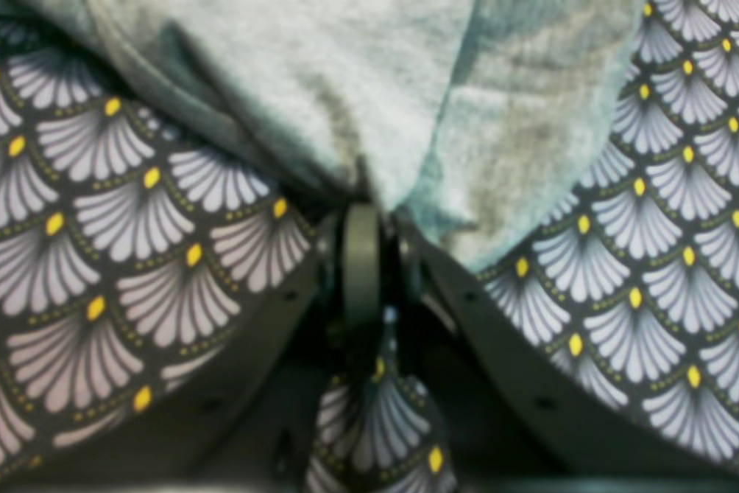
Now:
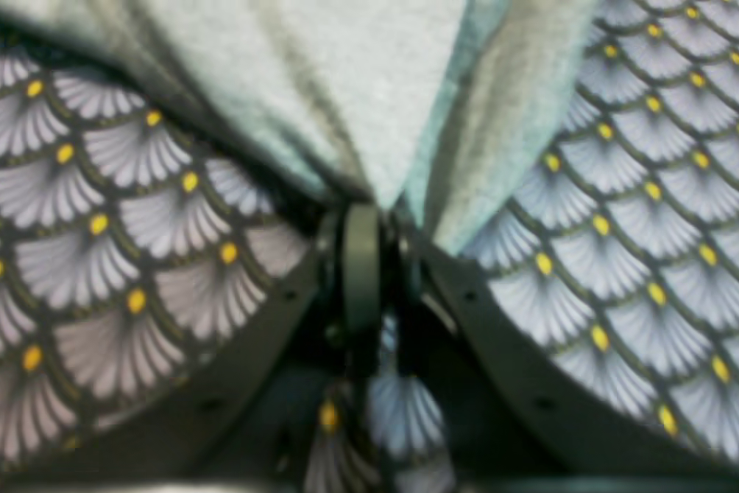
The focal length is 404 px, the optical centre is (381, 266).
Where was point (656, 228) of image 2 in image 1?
[638, 227]
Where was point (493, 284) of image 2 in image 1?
hidden
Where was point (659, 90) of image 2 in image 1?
[648, 79]
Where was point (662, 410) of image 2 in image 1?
hidden
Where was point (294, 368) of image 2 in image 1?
on the gripper
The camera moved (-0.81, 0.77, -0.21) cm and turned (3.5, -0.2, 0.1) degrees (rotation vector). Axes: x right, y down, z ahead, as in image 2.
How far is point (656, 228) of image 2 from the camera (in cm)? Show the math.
Same point in image 1: (638, 227)
Lens distortion: small
Without the rotation = (638, 227) rotated by (-3.5, 0.2, -0.1) degrees = (639, 251)
Shift in y = 251 - 228 = 23 px
Pixels from centre = 251 - 266 = -15 px
Depth = (focal length * move down - pixels from centre * move ahead) / shift = (404 * 0.77 - (-15) * (-0.21)) / 23 = (311.08 - 3.15) / 23 = 307.93 / 23 = 13.4 cm
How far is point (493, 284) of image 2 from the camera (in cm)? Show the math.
Same point in image 1: hidden, so can't triangulate
Estimated depth ≈ 12.5 cm
